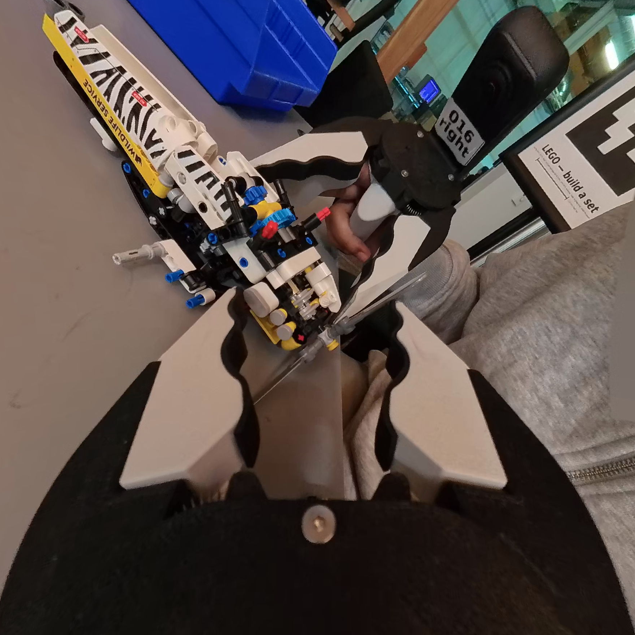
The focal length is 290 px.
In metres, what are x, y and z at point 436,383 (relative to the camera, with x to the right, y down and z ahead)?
(0.035, 0.019, 0.083)

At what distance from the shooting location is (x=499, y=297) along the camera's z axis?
31.6cm

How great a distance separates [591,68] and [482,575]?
5.130 meters

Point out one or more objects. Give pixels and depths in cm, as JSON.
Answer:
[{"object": "lego model", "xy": [217, 211], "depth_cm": 13.9}, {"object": "blue bin", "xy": [239, 42], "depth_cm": 27.1}, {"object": "grey table", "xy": [51, 316], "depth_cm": 11.8}]

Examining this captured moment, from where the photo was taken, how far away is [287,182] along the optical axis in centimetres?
21.1

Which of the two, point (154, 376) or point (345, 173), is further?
point (345, 173)

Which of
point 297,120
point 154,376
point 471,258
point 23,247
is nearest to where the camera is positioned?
point 154,376

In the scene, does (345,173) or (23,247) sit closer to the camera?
(23,247)

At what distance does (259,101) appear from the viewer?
1.142 ft

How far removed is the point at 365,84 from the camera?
2127mm

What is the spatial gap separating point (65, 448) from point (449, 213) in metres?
0.254

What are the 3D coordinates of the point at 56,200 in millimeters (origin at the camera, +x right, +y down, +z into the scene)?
(-124, -56, 144)

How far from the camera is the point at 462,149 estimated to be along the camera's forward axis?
212 mm

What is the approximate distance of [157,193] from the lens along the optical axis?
0.157m

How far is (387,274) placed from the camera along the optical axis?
19.0cm

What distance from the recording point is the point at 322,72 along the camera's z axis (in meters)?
0.423

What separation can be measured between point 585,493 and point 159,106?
32.9 centimetres

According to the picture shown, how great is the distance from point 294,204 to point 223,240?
0.118 metres
